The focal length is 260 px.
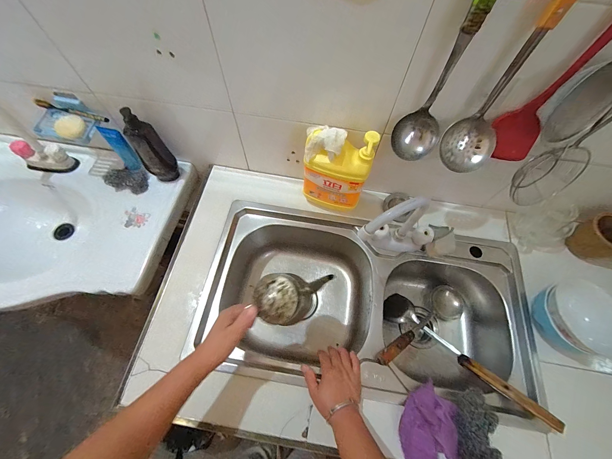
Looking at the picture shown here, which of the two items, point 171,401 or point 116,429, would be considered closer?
point 116,429

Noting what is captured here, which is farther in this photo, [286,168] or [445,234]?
[286,168]

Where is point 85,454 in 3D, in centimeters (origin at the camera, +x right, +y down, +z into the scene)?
(-25.0, 25.6, 29.8)

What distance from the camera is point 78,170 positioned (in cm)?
78.4

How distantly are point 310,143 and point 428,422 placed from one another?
56.7 centimetres

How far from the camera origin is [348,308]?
75.0cm

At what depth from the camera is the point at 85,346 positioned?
126.1 centimetres

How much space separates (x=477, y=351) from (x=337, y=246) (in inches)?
18.83

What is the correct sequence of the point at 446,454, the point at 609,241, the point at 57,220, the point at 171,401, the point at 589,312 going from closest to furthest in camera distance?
the point at 171,401 → the point at 446,454 → the point at 589,312 → the point at 609,241 → the point at 57,220

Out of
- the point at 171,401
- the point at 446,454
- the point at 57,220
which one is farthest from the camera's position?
the point at 57,220

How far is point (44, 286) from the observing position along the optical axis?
0.625 m

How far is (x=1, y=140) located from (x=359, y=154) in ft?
3.501

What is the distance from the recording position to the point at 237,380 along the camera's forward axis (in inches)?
20.60

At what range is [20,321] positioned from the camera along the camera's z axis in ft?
4.213

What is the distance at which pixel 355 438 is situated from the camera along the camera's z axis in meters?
0.416

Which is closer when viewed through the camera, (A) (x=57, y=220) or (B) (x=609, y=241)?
(B) (x=609, y=241)

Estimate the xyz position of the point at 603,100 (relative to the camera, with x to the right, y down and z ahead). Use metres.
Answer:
(0.467, -0.202, 0.412)

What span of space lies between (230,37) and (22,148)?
0.725 metres

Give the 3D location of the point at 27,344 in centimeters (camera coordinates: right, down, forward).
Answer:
(-135.8, 56.2, 128.0)

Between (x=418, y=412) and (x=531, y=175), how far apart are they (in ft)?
1.768

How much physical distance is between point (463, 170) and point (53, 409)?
1.871 meters

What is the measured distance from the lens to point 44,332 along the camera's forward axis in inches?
50.65

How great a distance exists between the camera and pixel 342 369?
0.526m
